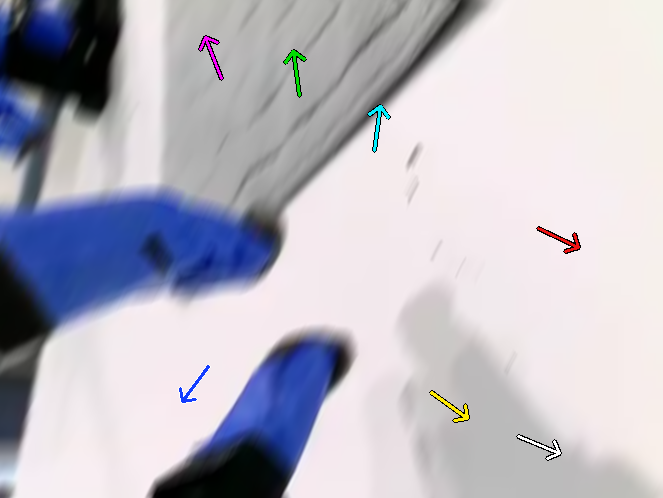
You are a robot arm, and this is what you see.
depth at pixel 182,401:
288 mm
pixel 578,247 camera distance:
114 mm
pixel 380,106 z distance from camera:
181 mm
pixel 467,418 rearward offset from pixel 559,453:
21 mm
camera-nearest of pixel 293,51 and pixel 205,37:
pixel 293,51
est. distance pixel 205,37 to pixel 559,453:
278 mm
